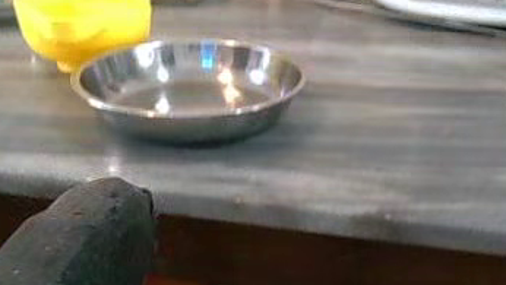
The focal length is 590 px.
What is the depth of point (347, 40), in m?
0.600
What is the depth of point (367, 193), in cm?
32.5
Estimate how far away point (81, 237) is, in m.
0.076
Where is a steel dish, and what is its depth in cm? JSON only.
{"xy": [189, 86], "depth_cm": 43.6}
